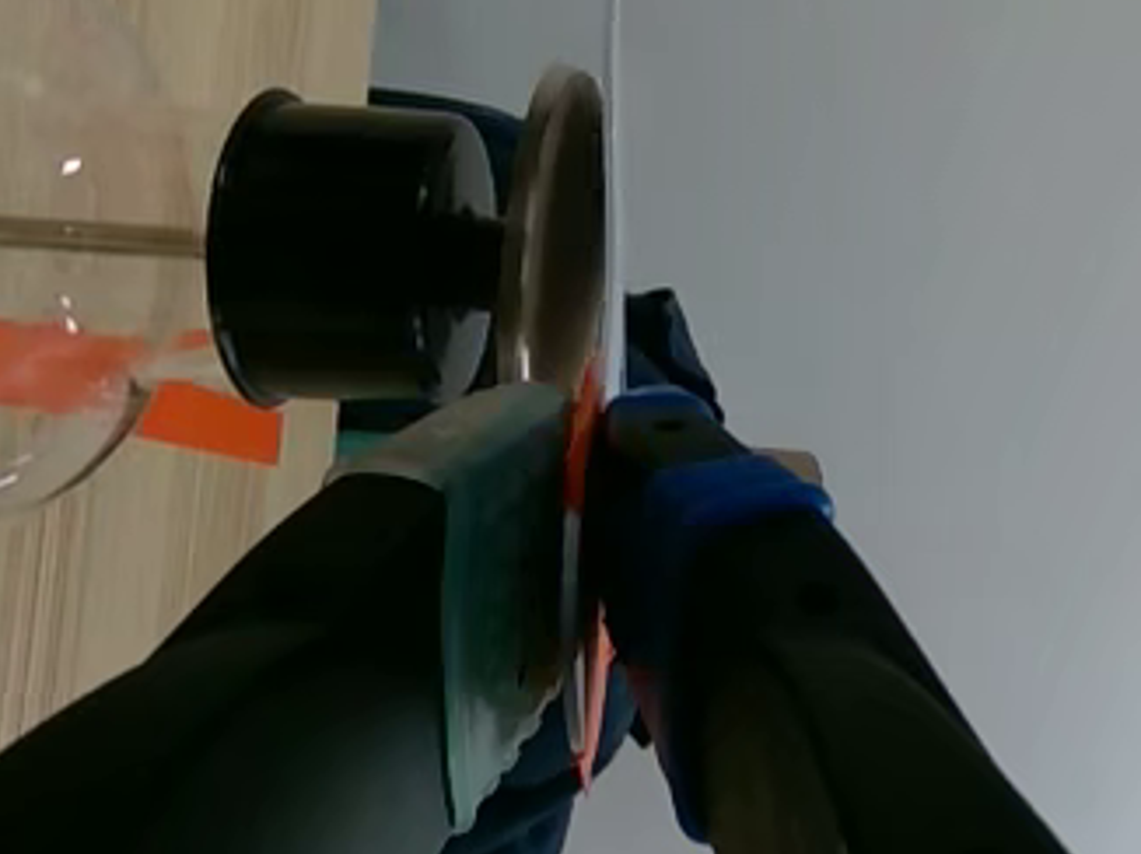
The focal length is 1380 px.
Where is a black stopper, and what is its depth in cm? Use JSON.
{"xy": [351, 218], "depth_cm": 15.5}
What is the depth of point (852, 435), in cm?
118.3
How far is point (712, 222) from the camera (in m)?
1.072
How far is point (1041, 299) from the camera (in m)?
1.092
